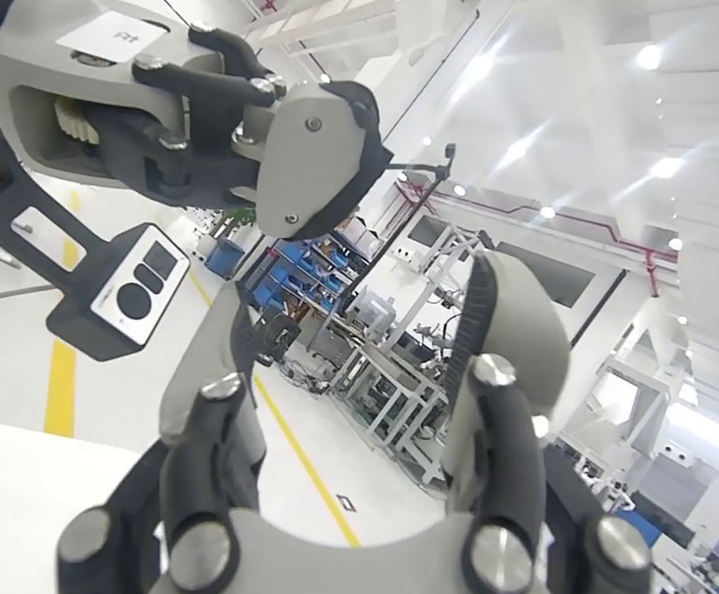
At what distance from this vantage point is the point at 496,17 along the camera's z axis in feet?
19.929

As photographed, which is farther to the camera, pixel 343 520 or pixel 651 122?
pixel 651 122

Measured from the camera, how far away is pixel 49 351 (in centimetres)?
182.6

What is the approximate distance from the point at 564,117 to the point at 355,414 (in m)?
7.691

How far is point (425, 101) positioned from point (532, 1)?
8.514 feet

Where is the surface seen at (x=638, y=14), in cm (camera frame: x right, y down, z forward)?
(421.8, -429.2, 582.2)

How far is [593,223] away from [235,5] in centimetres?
1104.6

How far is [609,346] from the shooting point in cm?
1126.6

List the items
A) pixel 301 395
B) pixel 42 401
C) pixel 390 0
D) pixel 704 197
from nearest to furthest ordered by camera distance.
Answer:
pixel 42 401, pixel 301 395, pixel 390 0, pixel 704 197

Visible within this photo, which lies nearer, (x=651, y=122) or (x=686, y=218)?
(x=651, y=122)

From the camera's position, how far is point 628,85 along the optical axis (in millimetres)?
6879

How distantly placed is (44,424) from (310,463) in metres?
1.543

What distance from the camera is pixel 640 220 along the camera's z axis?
31.458 ft

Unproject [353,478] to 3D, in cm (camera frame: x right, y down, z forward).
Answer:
(-4.7, 128.8, 286.5)

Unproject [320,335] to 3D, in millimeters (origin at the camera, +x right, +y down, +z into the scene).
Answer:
(-460, 438, 4657)

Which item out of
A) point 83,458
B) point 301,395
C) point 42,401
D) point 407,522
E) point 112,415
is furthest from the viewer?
point 301,395

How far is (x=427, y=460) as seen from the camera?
3.835m

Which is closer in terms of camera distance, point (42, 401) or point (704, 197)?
point (42, 401)

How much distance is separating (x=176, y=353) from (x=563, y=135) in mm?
9115

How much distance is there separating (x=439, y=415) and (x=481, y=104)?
7.425 m

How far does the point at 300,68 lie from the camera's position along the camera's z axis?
10.781 m

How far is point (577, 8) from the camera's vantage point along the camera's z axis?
6.210 meters

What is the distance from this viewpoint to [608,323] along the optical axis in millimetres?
11469
